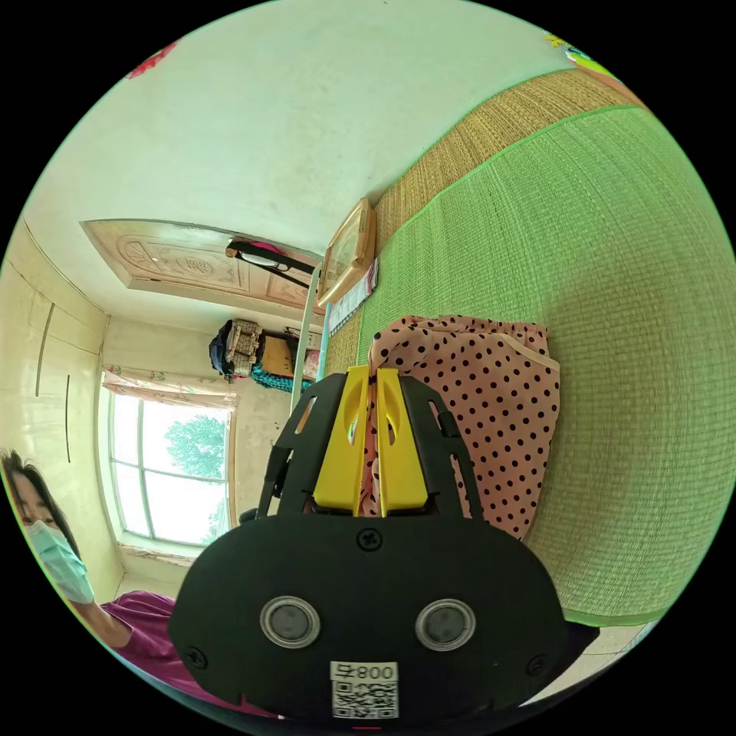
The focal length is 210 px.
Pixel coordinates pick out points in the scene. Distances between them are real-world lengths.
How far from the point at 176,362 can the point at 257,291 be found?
1681 millimetres

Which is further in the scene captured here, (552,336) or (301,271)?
(301,271)

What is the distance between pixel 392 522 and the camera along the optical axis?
0.049m

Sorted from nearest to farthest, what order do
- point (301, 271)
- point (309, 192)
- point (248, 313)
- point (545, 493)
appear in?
point (545, 493), point (309, 192), point (301, 271), point (248, 313)

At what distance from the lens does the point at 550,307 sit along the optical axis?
0.211 m

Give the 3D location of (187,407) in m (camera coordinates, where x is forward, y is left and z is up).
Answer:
(2.249, 2.449, -0.451)

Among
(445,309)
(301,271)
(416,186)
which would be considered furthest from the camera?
(301,271)

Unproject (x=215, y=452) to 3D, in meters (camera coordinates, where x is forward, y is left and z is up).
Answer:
(2.441, 2.173, -1.110)

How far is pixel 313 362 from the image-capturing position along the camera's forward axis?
7.035 feet

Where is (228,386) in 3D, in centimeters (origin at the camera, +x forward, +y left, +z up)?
(238.9, 179.9, -16.3)

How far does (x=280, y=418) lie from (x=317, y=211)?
2.610 m

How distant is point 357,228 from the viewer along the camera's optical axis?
0.638 m

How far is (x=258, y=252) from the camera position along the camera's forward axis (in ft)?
3.145

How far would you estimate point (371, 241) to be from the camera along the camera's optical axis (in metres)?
0.644

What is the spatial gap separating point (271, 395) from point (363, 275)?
2.519 meters

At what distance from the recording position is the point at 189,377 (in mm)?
2157

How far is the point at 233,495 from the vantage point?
7.874 feet

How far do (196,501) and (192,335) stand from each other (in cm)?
242.0

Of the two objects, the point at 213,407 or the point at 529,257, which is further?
the point at 213,407

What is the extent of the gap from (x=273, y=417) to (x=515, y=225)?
3.040m

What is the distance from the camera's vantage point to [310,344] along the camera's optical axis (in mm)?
2141

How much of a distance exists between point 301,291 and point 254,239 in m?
0.669
